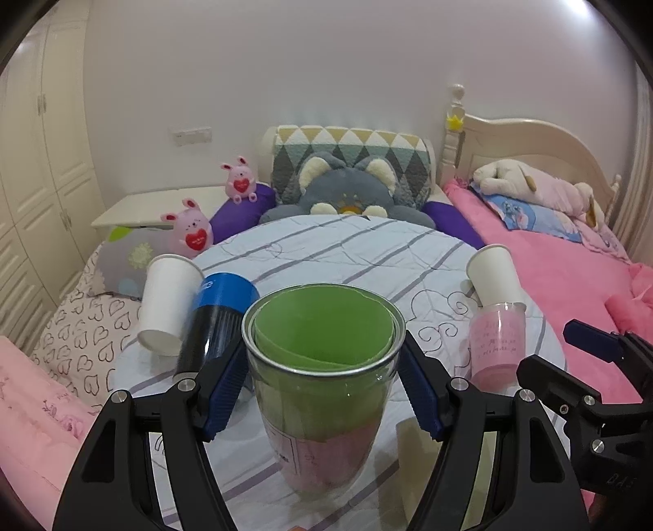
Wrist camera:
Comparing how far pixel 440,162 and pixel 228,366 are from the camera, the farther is pixel 440,162.
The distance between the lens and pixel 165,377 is 19.4 cm.
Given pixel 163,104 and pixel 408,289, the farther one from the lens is pixel 163,104.
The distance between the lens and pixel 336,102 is 94.9 cm.
